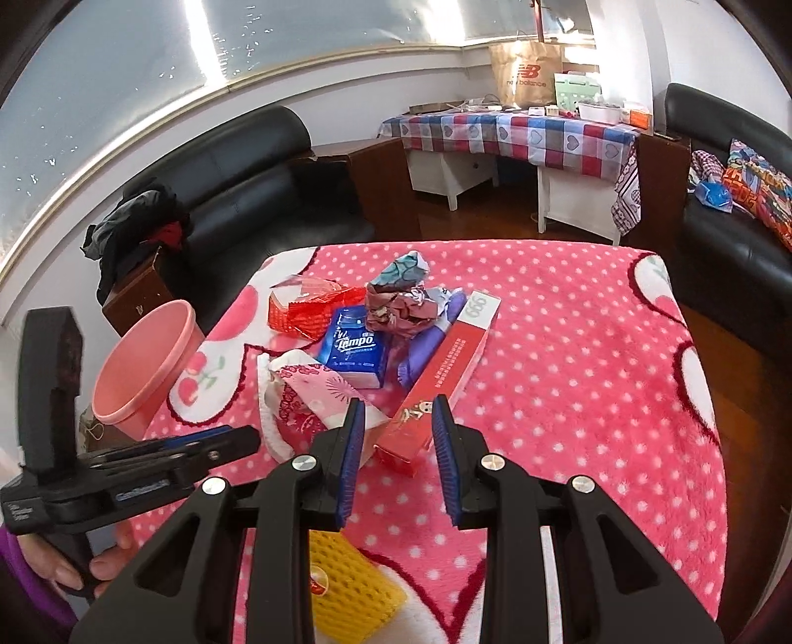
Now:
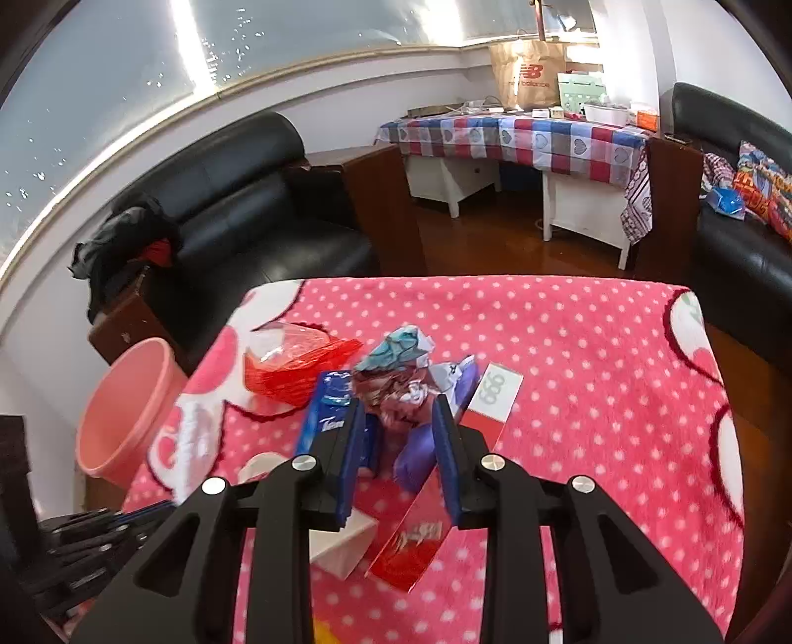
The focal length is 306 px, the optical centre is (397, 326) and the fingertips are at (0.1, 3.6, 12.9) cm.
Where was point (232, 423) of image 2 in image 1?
[252, 360]
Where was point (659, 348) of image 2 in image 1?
[623, 294]
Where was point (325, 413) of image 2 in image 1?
[340, 335]
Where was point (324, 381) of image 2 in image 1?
[338, 316]
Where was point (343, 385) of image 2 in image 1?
[355, 314]
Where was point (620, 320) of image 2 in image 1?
[589, 272]
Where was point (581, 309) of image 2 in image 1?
[554, 263]
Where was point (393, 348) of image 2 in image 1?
[399, 268]
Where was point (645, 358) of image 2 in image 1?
[610, 301]
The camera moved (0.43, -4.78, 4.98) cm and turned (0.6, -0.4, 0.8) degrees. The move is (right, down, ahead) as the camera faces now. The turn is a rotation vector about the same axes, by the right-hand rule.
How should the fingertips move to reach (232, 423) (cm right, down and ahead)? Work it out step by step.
Same point in image 1: (252, 360)
Lens distortion: too large to triangulate
Depth by eye: about 23.6 cm
Right of the camera: about -14.8 cm
Down from the camera: about 8.7 cm
From the fingertips = (right, down, depth) - fingertips = (-14.8, 8.7, 23.6) - (0.1, 3.6, 12.9) = (-14.9, 5.1, 10.7) cm
Between the fingers? no
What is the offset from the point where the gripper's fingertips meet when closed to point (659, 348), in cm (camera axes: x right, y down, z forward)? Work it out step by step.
Same point in image 1: (623, 294)
Lens distortion: too large to triangulate
Depth by eye: about 17.4 cm
Right of the camera: about 20.7 cm
Down from the camera: about 1.7 cm
From the fingertips = (right, down, depth) - fingertips = (20.7, 1.7, 17.4) - (0.1, 3.6, 12.9) = (20.6, -1.9, 4.5) cm
Between the fingers? no
